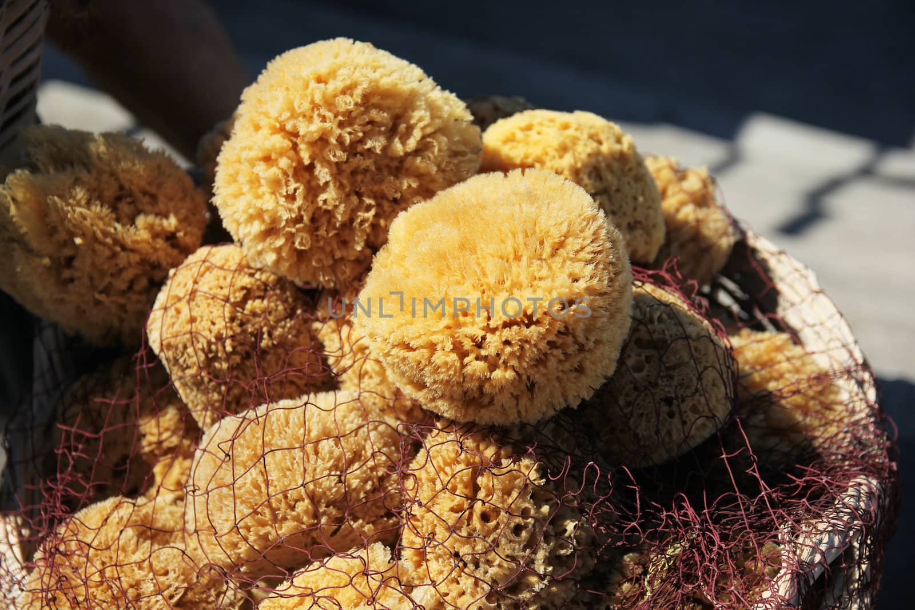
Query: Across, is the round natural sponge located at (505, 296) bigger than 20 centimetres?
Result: No
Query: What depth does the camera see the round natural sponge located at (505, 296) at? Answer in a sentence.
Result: The camera's distance to the round natural sponge located at (505, 296) comes out to 54.8 centimetres.
